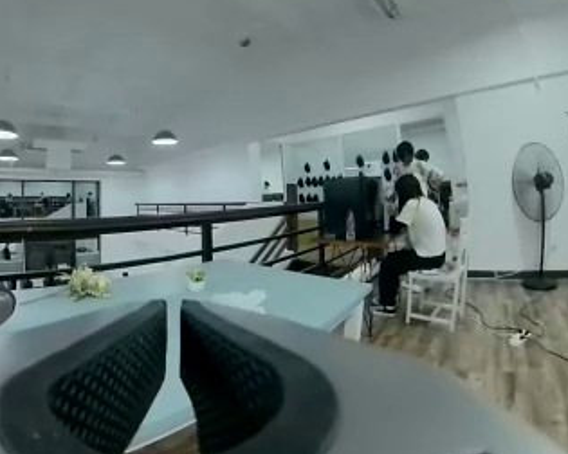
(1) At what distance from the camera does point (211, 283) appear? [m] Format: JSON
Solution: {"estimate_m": 1.1}
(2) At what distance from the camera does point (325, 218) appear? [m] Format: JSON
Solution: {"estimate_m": 2.4}
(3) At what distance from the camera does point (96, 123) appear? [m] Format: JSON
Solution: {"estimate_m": 4.7}
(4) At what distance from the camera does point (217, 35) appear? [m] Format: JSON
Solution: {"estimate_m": 3.2}
